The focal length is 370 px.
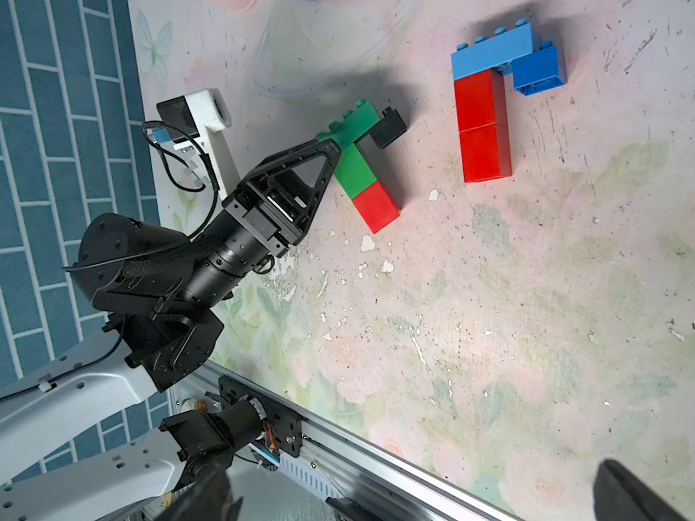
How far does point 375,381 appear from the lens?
456 millimetres

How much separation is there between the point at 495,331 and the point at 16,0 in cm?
76.9

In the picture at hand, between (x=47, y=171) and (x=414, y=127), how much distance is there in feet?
2.000

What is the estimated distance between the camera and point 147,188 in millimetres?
761

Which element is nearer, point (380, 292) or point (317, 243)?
point (380, 292)

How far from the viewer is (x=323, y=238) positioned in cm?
47.4

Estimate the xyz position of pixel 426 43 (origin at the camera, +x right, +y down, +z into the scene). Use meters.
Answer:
(0.076, -0.188, 0.341)

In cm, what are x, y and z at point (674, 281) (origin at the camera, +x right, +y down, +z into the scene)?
(24.1, 1.4, 23.9)

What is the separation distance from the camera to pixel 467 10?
31.1cm

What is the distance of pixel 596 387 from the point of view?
287mm

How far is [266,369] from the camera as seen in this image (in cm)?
60.6

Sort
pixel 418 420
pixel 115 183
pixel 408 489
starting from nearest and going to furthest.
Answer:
pixel 418 420, pixel 408 489, pixel 115 183

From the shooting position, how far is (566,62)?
0.266 m

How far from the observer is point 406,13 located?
0.351 metres

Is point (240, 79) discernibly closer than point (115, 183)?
Yes

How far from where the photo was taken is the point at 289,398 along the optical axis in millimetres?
582

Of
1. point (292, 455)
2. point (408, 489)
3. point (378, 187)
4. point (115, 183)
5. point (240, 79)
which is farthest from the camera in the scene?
point (115, 183)

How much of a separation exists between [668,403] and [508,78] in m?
0.277

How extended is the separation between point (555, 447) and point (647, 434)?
78 mm

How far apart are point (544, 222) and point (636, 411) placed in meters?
0.162

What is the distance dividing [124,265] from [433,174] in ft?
0.897

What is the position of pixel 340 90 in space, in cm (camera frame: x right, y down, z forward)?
(-0.4, -17.4, 41.8)

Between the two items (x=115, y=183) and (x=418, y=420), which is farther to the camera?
(x=115, y=183)
